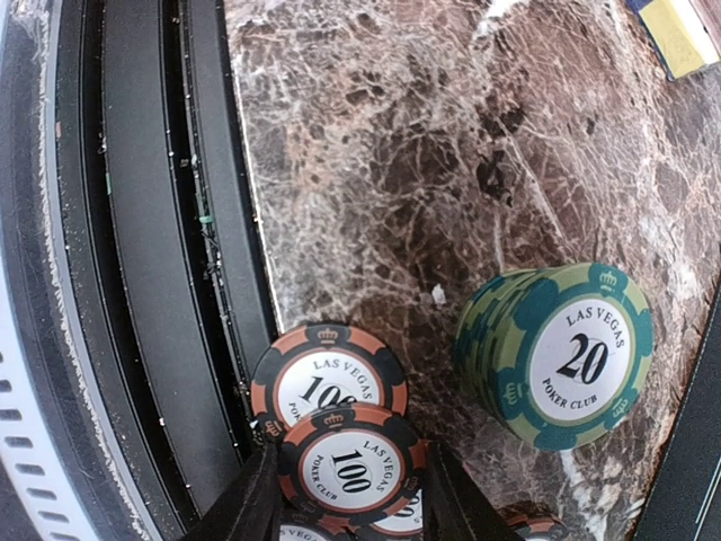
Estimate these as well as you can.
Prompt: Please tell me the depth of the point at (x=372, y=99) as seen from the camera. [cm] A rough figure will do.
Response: about 9 cm

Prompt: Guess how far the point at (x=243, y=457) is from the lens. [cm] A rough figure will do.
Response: about 10 cm

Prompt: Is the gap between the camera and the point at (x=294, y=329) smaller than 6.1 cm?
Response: no

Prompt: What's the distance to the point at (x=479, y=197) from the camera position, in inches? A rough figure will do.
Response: about 4 in

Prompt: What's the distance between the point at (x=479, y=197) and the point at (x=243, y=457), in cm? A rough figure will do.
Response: about 9 cm

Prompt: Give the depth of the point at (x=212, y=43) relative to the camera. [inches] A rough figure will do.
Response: about 4 in

